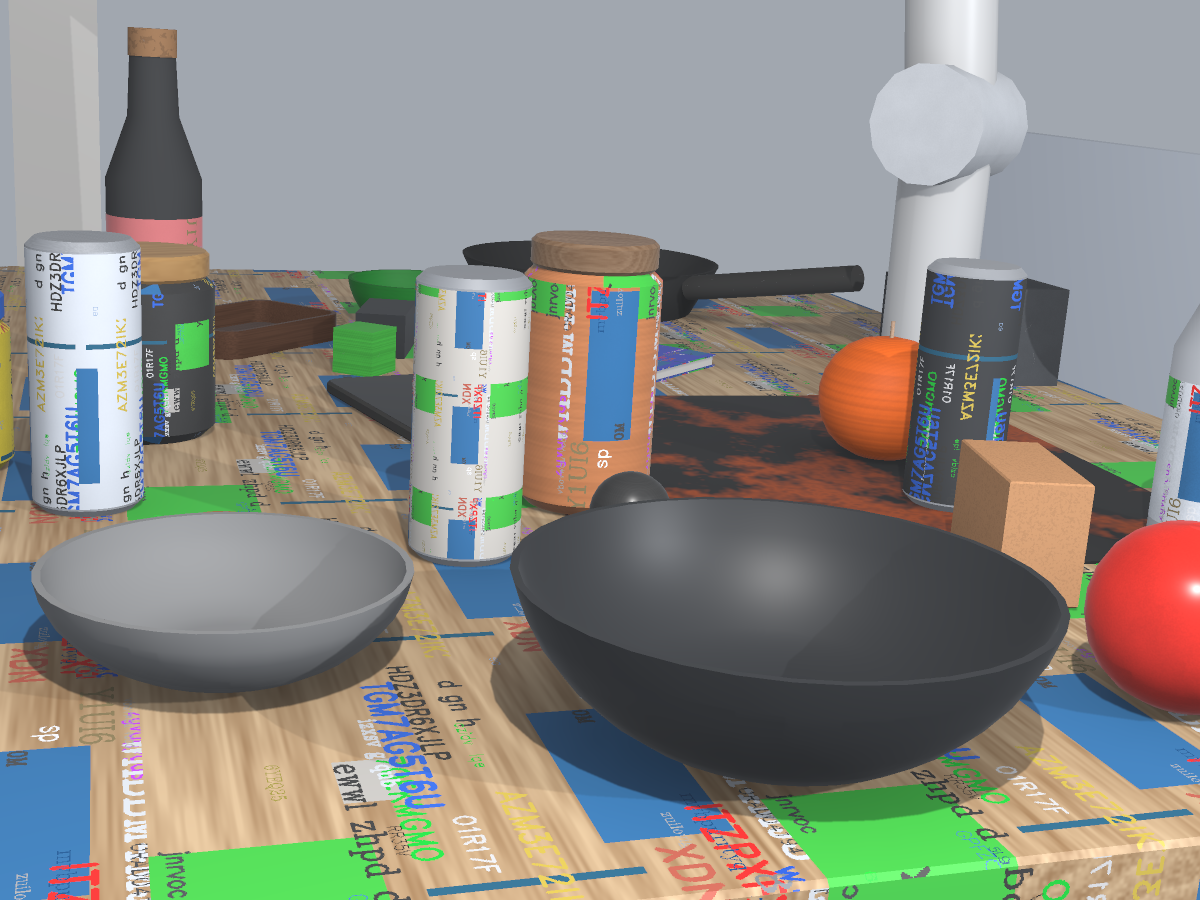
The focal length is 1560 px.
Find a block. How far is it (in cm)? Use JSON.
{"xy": [364, 349], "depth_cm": 110.5}
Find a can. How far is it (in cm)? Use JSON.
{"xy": [468, 413], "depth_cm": 70.2}
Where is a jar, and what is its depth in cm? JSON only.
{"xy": [589, 363], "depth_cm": 78.3}
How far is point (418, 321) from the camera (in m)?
0.706
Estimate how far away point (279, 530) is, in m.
0.658
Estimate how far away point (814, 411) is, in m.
1.082
